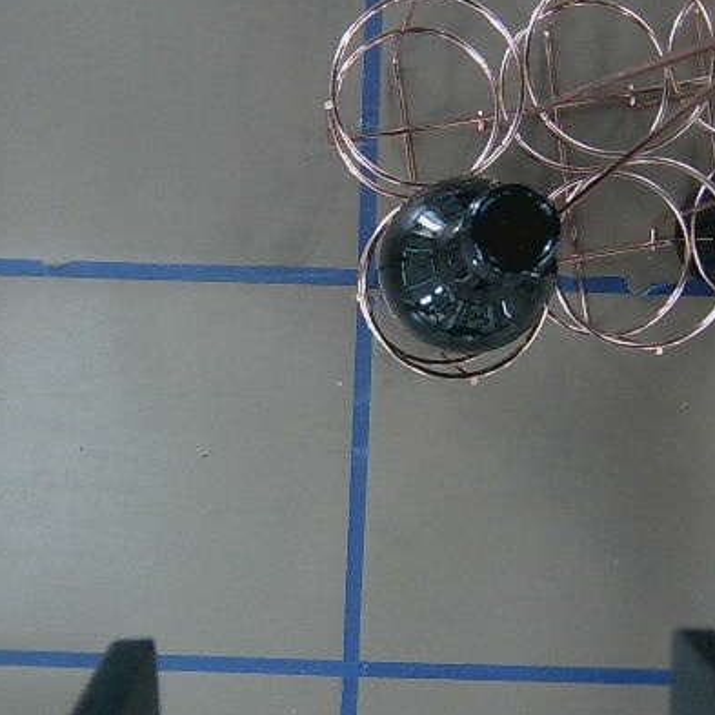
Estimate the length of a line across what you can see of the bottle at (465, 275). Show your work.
True size ~ 7.1 cm
Edge pixels: (457, 352), (476, 177)
Size in the image = sqrt((476 - 457)**2 + (352 - 177)**2) = 176 px
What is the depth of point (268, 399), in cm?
49.8
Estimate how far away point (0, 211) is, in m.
0.488
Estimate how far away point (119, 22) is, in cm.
47.9
